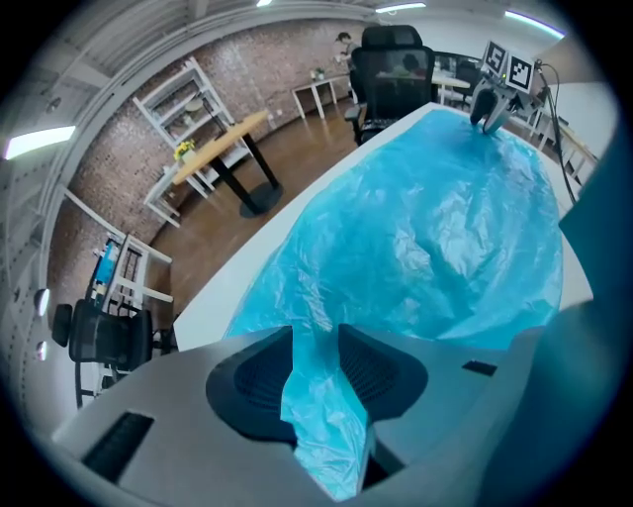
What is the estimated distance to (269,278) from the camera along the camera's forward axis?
139 millimetres

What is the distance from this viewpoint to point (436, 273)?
0.101m

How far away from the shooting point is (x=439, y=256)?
0.342ft

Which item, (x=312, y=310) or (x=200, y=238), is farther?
(x=200, y=238)

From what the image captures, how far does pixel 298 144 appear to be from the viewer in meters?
2.076

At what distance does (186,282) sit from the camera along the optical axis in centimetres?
136.5

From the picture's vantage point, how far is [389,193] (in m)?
0.146

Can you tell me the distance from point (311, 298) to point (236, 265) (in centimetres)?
10.5

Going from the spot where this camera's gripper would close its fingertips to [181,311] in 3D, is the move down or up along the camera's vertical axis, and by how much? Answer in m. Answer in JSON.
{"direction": "down", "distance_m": 0.600}

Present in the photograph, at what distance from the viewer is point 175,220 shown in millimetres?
2340

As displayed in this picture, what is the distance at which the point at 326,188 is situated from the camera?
17.3 centimetres

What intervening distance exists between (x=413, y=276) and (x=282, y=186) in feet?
5.504

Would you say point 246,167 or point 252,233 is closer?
point 252,233

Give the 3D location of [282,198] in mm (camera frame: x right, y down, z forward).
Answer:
(-311, -517, 1467)

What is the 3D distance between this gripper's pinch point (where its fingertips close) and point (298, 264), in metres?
0.053

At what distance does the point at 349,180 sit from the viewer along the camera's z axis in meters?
0.168

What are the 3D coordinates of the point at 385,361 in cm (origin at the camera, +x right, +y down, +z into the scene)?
(4.0, 6.2, 6.6)

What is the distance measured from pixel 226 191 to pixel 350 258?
247.8 centimetres

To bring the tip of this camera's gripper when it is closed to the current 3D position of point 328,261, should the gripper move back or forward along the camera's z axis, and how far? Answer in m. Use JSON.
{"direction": "forward", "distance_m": 0.023}

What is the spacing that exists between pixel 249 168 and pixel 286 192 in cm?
124.8

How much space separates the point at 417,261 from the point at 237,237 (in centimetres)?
155.2

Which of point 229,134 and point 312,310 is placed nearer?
point 312,310

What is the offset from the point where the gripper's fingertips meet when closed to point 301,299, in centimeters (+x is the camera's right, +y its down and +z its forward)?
(-1.8, -1.0, 1.6)

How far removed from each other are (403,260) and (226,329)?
181mm

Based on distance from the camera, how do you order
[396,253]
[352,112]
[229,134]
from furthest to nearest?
1. [229,134]
2. [352,112]
3. [396,253]

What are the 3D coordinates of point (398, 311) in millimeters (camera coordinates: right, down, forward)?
(65, 47, 100)

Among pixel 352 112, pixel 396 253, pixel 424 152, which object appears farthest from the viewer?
pixel 352 112
